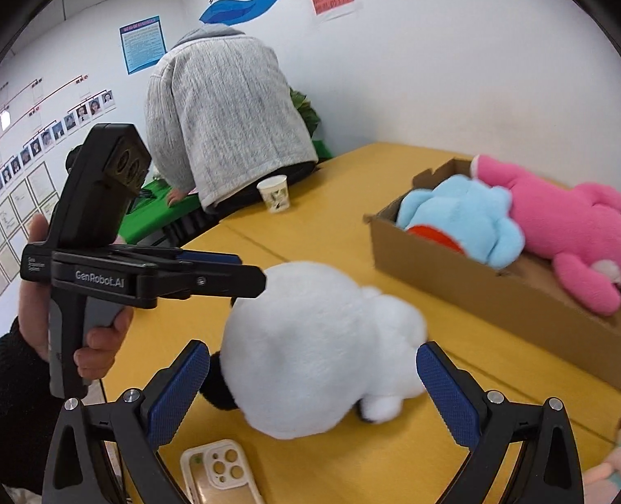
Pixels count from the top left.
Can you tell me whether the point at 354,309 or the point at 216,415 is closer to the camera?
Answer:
the point at 354,309
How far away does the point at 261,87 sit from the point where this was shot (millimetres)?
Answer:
about 544 mm
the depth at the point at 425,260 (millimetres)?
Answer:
about 263 mm
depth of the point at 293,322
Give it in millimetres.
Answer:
about 157 mm
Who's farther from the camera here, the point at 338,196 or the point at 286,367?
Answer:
the point at 338,196
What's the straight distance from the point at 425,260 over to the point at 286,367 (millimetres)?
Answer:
about 197 mm
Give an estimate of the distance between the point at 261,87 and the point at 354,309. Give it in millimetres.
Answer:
about 623 mm
